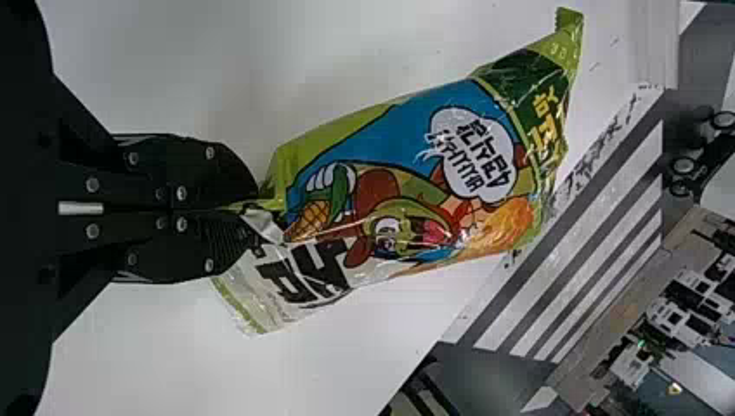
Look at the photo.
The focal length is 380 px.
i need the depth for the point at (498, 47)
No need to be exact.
0.3 m
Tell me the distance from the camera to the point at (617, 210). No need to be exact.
3.3 m
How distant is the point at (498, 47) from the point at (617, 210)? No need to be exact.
3.7 m
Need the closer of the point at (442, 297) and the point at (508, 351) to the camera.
The point at (442, 297)
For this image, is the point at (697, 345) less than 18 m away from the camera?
Yes
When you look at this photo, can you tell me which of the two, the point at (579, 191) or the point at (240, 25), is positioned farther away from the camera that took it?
The point at (579, 191)
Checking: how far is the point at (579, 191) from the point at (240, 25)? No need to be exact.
2.8 m
